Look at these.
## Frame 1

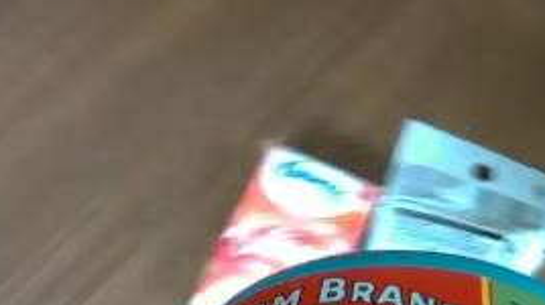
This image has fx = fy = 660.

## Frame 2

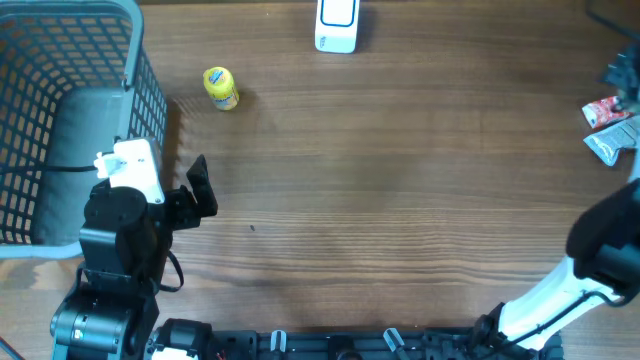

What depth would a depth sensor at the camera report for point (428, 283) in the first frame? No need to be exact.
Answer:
8 cm
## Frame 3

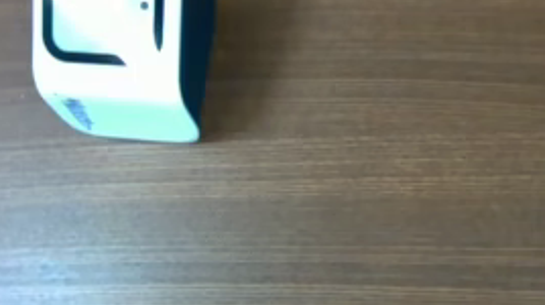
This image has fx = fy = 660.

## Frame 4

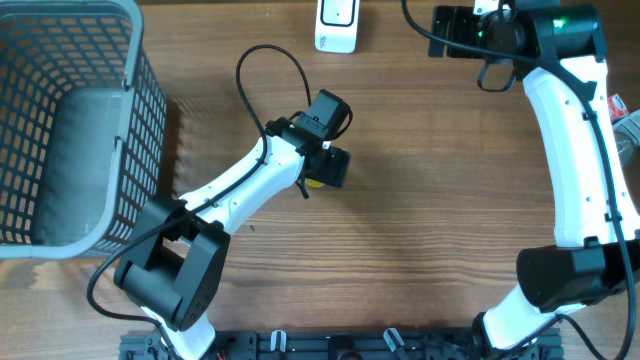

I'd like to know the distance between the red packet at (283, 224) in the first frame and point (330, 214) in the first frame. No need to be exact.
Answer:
2 cm
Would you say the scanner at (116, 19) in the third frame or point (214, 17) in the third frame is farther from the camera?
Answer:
point (214, 17) in the third frame
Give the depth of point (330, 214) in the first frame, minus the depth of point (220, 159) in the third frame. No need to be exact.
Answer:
-17 cm
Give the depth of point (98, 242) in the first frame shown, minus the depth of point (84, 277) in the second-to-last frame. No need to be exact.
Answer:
-14 cm
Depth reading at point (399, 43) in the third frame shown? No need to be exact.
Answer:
43 cm
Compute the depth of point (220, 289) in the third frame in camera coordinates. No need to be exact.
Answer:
41 cm
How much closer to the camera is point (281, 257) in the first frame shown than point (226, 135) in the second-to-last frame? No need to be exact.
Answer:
18 cm
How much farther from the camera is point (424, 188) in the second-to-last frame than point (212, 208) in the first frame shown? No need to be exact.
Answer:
10 cm
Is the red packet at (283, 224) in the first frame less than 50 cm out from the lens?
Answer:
yes
